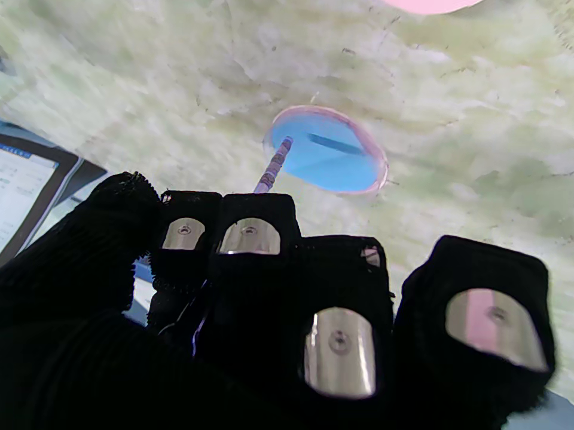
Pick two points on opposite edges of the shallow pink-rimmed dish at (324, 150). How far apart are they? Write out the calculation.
Actual size ≈ 8.8 cm
Opposite edges: (273, 122), (385, 179)
Size in pixels = √((385 − 273)² + (179 − 122)²) = 126 px
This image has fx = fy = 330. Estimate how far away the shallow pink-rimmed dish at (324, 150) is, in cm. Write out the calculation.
Depth = focal length × actual size ÷ size in pixels = 330 × 8.8 ÷ 126 = 23.0 cm
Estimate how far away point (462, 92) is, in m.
0.148
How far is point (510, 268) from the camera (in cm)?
6.3
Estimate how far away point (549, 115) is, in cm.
13.7
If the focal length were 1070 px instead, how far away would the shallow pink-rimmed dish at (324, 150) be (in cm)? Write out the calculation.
Depth = focal length × actual size ÷ size in pixels = 1070 × 8.8 ÷ 126 = 74.7 cm
